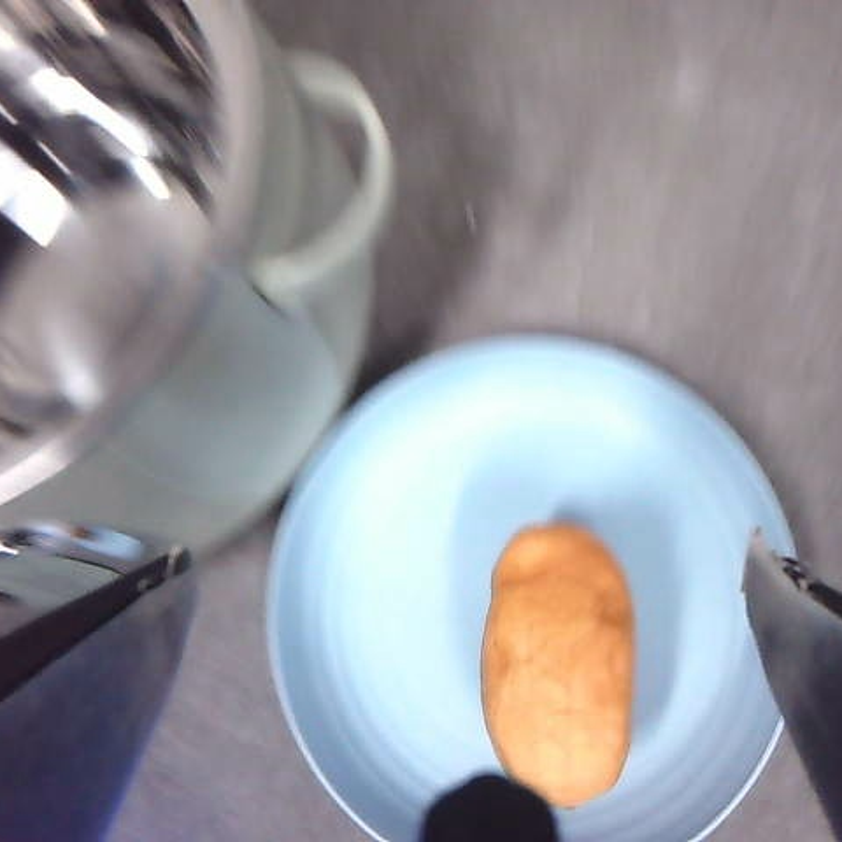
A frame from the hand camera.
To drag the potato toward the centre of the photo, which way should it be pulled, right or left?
left
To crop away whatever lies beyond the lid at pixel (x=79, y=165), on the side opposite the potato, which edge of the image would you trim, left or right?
left
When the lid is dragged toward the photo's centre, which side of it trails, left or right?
left
